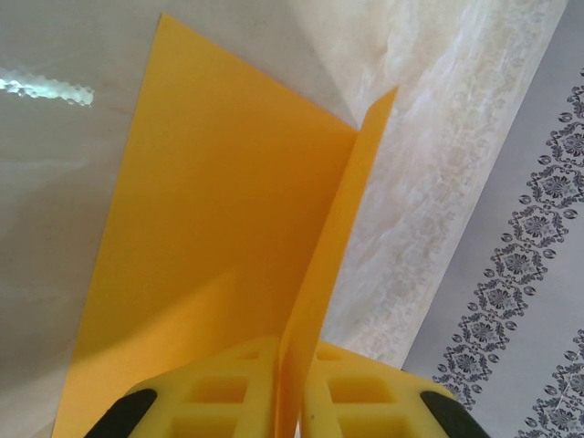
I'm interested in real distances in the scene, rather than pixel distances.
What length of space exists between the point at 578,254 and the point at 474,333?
18.5 cm

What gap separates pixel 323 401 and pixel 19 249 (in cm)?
6.1

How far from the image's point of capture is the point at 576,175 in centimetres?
48.3

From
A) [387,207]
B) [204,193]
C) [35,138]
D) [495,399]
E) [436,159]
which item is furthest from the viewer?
[495,399]

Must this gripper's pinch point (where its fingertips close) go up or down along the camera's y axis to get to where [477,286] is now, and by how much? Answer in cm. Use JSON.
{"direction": "down", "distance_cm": 6.5}

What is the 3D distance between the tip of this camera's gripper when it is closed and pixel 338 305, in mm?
119

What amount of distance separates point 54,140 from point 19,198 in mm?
12

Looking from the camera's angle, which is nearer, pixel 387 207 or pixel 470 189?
pixel 387 207

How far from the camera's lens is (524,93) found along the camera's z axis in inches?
16.14

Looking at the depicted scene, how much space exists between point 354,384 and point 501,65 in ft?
1.000

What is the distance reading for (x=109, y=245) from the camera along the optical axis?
0.258 feet

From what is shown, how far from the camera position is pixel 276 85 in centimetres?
9.8

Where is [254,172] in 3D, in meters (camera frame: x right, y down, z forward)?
(-0.009, -0.014, 0.105)

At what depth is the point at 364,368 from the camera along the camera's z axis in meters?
0.072

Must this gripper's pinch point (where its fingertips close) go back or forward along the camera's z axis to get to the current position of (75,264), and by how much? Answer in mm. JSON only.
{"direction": "back", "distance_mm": 19}

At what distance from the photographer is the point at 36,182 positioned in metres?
0.063

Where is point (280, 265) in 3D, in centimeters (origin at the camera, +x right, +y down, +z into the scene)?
(-0.2, 1.6, 13.5)

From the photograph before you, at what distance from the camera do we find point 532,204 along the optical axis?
1.674ft

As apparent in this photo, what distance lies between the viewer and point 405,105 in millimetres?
170

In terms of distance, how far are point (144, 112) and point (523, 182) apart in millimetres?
578

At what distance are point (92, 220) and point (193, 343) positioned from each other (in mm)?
58

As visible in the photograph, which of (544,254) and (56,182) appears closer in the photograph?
(56,182)

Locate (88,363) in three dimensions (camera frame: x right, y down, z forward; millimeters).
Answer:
(-48, 34, 86)

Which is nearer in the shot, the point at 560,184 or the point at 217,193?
the point at 217,193

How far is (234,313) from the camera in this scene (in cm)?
12.5

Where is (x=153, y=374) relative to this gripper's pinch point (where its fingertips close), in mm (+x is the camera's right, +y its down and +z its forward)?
(-40, 11, 12)

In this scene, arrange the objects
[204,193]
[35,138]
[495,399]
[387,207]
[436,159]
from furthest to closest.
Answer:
[495,399]
[436,159]
[387,207]
[204,193]
[35,138]
